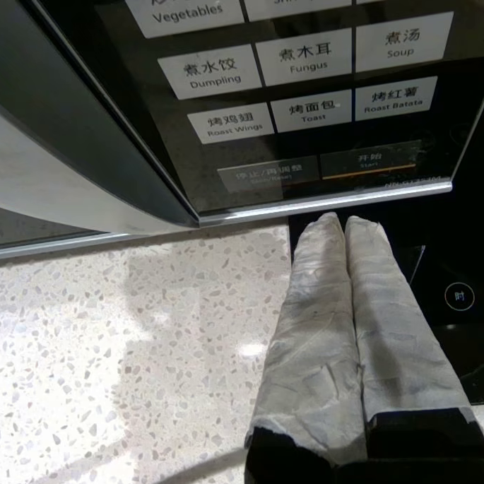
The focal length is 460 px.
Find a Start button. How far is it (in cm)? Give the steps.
Pixel: (368, 160)
Edge pixels: (320, 168), (420, 153)
Size in pixels = √((420 - 320)² + (168 - 153)²) = 101 px
Actual size ≈ 3.4 cm
Distance from the camera = focal length × actual size / size in pixels = 460 × 3.4 / 101 = 15.5 cm
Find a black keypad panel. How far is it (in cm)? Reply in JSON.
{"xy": [297, 85], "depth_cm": 11.8}
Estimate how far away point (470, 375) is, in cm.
18.6
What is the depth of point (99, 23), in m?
0.095
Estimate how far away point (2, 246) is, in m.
0.194
